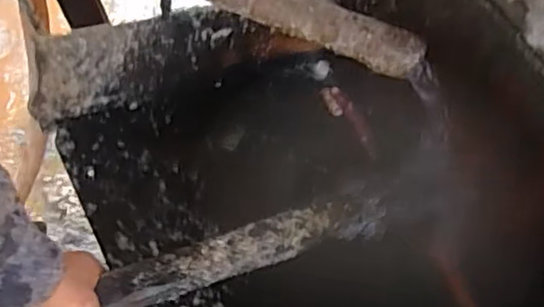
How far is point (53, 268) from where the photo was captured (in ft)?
1.64

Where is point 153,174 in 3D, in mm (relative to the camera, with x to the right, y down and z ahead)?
(-135, 25, 711)

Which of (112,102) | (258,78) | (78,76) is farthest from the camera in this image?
(258,78)

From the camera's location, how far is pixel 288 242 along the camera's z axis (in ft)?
2.17

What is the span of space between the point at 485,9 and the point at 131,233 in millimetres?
406

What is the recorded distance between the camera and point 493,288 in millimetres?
717

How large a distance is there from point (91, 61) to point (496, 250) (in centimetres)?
48.0

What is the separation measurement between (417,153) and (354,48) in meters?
0.24

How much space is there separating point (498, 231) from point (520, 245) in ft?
0.10

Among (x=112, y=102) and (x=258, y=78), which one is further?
(x=258, y=78)

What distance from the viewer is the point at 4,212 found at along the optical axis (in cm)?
47.8

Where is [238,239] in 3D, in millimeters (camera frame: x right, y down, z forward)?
(-35, 86, 637)

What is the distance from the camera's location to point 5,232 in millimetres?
473

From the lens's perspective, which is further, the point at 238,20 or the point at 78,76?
the point at 238,20

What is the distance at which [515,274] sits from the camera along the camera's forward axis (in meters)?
0.70

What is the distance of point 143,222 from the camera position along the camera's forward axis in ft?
2.24

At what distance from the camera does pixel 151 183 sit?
707 mm

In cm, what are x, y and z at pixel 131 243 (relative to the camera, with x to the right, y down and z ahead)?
(-15.2, 9.7, 67.1)

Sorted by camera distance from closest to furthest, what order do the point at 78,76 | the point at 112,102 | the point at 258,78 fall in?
the point at 78,76 < the point at 112,102 < the point at 258,78

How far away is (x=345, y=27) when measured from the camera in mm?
571

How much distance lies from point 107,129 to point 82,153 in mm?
47

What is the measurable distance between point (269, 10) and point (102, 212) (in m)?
0.28
